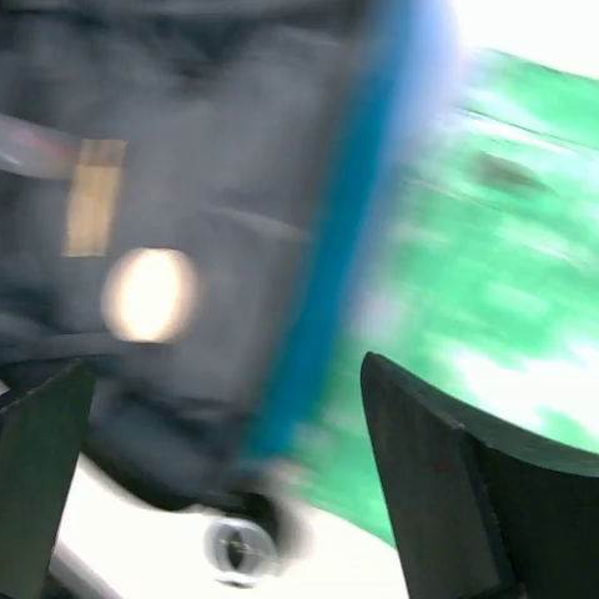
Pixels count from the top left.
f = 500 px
Query: Along the viewing direction, how far away is the wheel located at (245, 537), in mm? Reply in plain English.
Result: About 344 millimetres.
Query: how far sideways is the wheel located at (245, 537) from the tool tip
Use mm. Reply in plain English.
Result: My estimate is 7 millimetres to the right.
